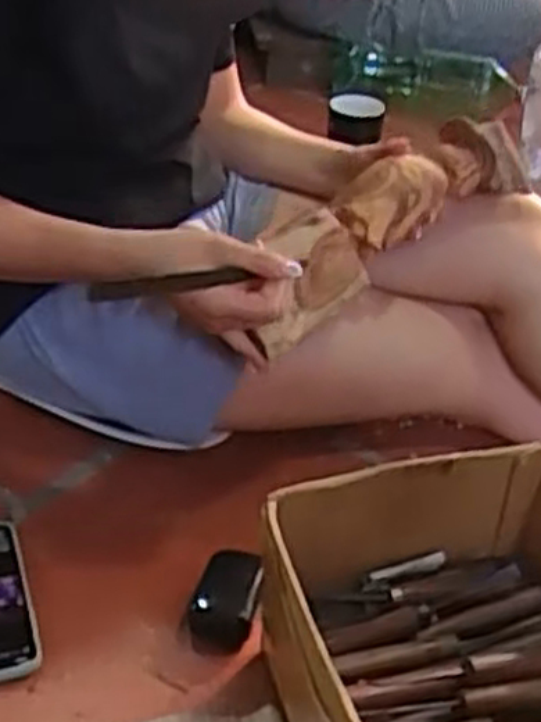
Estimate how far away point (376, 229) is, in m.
0.841
